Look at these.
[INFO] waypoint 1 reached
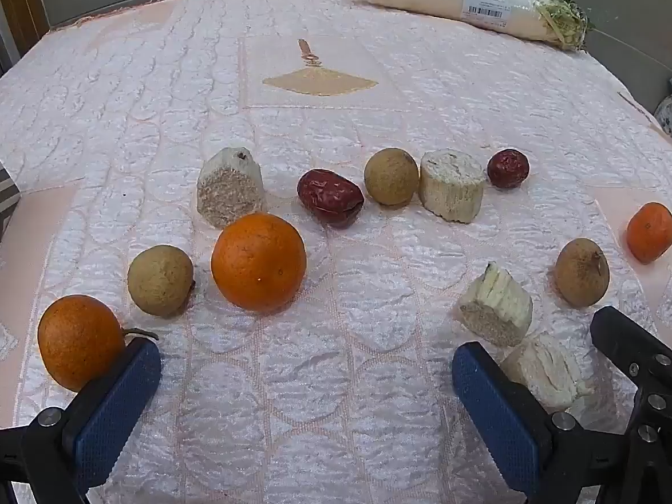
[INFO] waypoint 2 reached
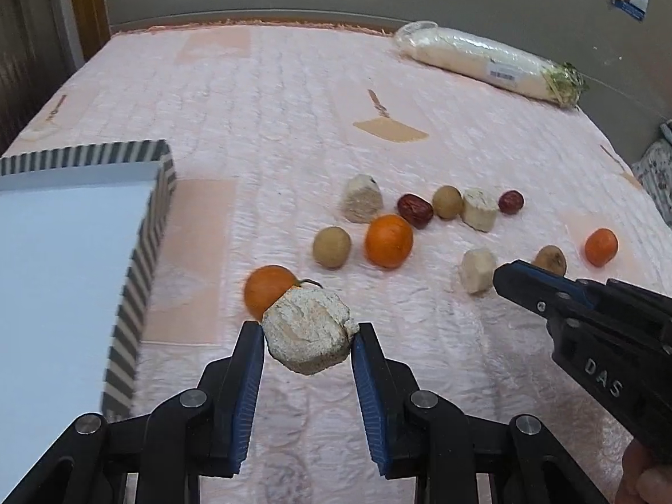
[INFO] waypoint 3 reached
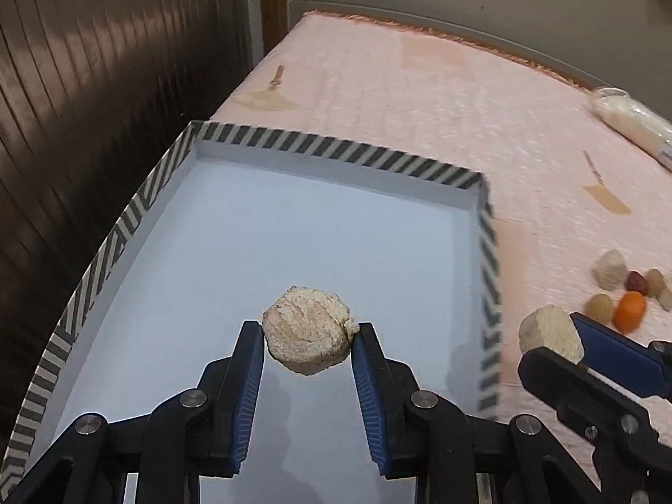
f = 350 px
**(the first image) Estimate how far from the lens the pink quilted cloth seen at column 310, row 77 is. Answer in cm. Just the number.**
22.4

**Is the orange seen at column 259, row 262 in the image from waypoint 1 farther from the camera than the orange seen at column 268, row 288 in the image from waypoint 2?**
No.

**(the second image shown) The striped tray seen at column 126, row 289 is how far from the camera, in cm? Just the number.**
15.8

